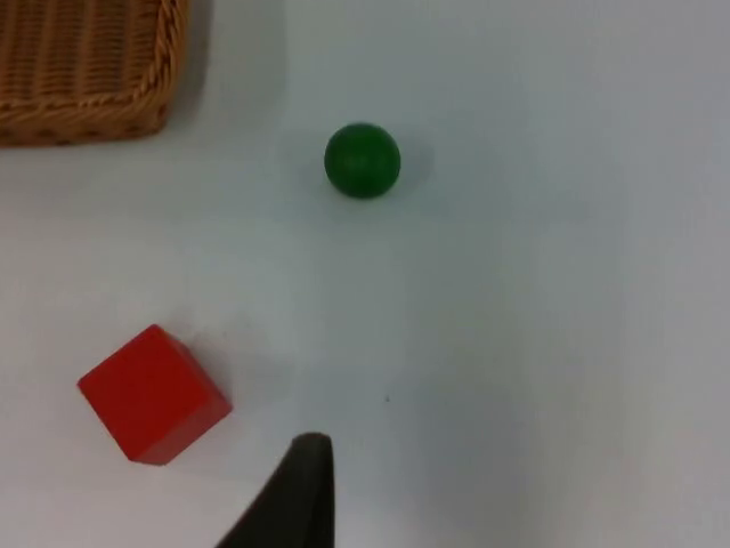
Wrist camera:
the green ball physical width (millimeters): 42
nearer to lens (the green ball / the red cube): red cube
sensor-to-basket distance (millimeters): 428
